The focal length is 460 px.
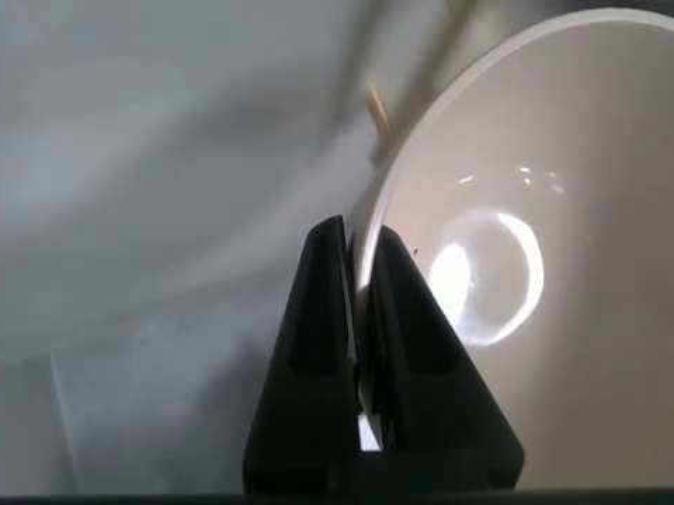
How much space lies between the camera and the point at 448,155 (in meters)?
0.146

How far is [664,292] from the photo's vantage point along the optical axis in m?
0.164

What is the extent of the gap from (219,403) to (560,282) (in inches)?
25.70

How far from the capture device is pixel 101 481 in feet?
2.146

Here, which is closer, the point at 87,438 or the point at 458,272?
the point at 458,272

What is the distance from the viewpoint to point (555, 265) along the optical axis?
17.4 centimetres

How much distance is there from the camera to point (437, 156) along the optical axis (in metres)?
0.143

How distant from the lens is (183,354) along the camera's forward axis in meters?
0.725

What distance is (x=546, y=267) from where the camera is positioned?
0.174 metres

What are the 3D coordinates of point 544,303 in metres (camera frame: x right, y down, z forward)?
(0.077, 0.019, 0.174)

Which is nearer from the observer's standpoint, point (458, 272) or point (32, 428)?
point (458, 272)

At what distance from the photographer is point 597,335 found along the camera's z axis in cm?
17.0

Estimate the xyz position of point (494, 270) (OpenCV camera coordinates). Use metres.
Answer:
(0.058, 0.006, 0.170)

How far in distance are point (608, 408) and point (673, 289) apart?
4.7 cm

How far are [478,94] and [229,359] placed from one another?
2.237 feet

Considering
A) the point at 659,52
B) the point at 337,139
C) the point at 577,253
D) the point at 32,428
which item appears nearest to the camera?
the point at 659,52

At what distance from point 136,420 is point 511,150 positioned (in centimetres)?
70.8

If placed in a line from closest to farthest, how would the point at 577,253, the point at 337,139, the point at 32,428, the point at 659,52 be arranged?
1. the point at 659,52
2. the point at 577,253
3. the point at 337,139
4. the point at 32,428

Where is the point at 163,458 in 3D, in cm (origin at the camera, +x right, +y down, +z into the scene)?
(-26.4, 31.4, 68.3)

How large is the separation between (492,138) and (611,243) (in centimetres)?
6.4

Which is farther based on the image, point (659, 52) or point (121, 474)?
point (121, 474)

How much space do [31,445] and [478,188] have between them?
0.652m

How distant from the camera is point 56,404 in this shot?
66.5cm
